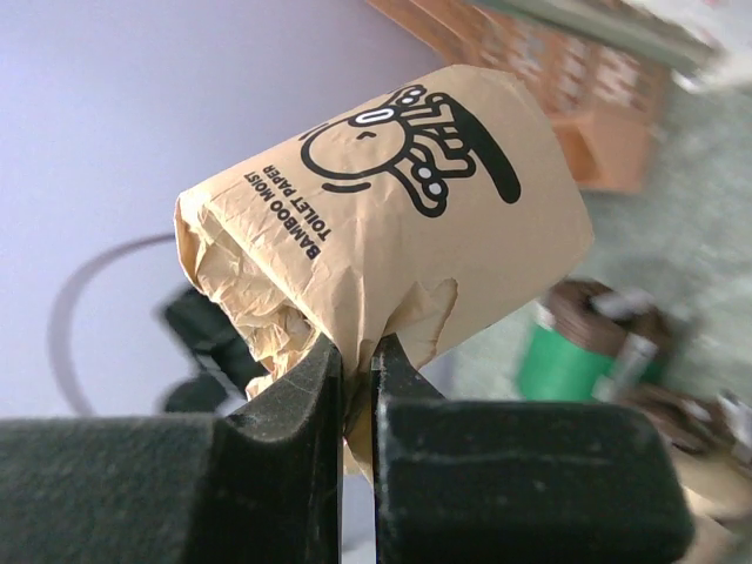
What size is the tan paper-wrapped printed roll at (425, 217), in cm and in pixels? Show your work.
Physical size ≈ 12.7 cm
Edge pixels: (229, 316), (561, 150)
Size in the image = √((561 − 229)² + (316 − 150)²) = 371 px
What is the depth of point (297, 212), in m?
0.131
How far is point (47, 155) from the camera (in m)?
0.566
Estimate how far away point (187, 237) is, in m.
0.150
